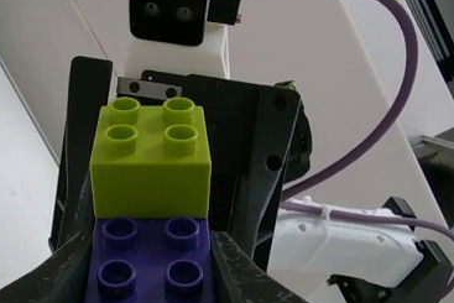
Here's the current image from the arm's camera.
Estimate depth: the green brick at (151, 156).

12.7 centimetres.

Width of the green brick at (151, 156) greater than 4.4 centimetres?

Nope.

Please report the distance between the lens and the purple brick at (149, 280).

11.5 centimetres.

